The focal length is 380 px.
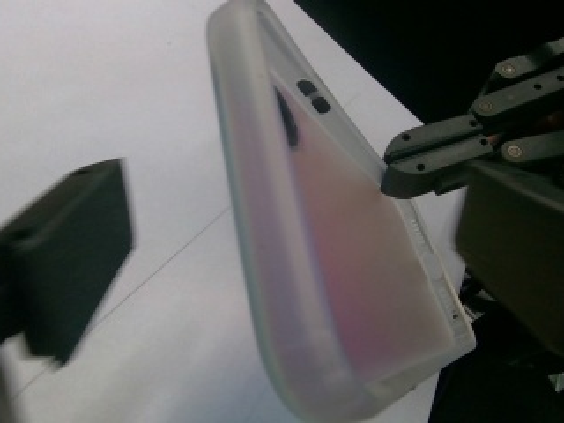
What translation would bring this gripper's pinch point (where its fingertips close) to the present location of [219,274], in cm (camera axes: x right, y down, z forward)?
(-4.1, 4.4, 13.3)

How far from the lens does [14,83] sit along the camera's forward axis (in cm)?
23.4

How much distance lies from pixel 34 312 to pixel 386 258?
0.364 feet

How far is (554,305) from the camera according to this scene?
0.223ft

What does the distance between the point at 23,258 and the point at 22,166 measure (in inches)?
7.24

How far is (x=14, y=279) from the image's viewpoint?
0.06 metres

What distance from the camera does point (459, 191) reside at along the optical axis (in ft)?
1.46

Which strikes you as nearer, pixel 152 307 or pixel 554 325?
pixel 554 325

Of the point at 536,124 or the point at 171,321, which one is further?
the point at 171,321

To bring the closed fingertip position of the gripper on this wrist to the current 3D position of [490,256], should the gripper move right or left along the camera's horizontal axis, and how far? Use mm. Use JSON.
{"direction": "right", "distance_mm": 43}

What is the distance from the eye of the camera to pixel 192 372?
0.20 metres

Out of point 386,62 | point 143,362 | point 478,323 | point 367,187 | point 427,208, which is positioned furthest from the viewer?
point 386,62

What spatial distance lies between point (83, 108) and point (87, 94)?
0.01 meters

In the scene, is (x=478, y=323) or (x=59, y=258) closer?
(x=59, y=258)

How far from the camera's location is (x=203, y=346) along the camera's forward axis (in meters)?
0.21

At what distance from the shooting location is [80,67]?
0.874 feet

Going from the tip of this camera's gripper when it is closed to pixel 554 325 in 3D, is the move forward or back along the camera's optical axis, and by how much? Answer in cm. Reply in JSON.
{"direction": "back", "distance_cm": 4.0}

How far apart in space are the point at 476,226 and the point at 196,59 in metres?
0.31

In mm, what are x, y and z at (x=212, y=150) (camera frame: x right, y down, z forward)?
(-53, -46, 291)

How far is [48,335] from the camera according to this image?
69 millimetres

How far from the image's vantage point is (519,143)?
0.490 ft

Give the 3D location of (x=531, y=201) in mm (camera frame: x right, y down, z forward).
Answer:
(46, -2, 72)

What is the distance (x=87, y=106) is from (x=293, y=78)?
8.21 inches

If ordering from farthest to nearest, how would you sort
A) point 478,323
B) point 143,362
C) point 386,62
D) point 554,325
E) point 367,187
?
point 386,62, point 478,323, point 143,362, point 367,187, point 554,325

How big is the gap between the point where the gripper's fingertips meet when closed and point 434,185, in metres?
0.08

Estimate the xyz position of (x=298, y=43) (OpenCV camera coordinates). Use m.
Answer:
(0.019, -0.195, 0.443)
